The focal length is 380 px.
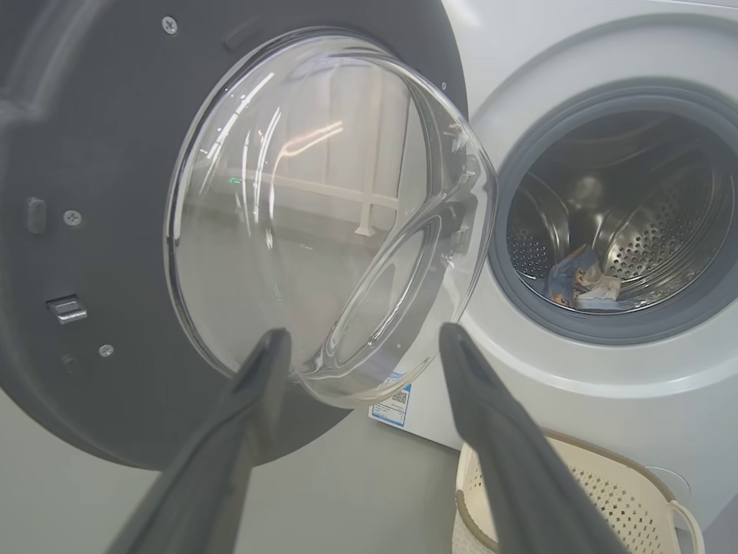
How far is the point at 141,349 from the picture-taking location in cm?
22.3

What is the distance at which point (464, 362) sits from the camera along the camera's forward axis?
3.30 inches

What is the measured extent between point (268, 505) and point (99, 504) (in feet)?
0.815

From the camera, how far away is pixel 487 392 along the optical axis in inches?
2.98

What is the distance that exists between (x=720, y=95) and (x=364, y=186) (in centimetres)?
41.8

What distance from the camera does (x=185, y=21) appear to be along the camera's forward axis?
0.192 metres

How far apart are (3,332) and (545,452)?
226 mm

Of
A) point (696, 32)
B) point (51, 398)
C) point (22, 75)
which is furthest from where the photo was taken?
point (696, 32)

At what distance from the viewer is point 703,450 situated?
1.642ft

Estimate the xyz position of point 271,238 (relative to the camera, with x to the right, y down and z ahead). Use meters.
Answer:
(-0.064, -0.025, 0.253)

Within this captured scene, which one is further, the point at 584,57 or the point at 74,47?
the point at 584,57

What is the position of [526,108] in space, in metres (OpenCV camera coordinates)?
(0.197, -0.211, 0.470)

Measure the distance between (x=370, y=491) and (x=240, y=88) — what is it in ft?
1.991

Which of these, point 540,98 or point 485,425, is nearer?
point 485,425

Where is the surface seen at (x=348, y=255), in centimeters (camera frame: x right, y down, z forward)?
(-1.5, -1.7, 30.2)

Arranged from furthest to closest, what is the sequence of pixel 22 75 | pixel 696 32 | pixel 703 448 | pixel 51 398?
pixel 703 448, pixel 696 32, pixel 51 398, pixel 22 75

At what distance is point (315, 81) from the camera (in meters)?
0.252

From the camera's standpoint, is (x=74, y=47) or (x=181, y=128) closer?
(x=74, y=47)

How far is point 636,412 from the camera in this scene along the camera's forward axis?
521 millimetres

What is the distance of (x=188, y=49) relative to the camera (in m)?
0.197

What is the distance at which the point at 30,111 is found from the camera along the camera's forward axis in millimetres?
159

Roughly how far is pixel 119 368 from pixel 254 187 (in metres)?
0.134

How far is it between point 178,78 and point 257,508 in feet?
1.920
